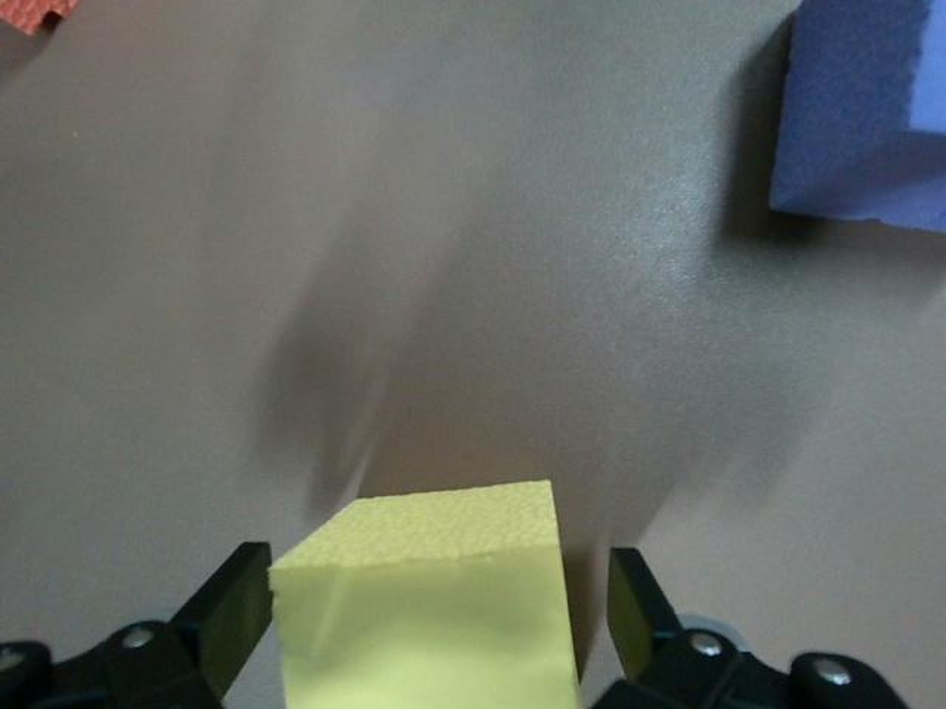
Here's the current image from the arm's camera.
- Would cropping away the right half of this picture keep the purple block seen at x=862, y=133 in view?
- No
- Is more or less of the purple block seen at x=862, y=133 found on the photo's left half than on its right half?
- Less
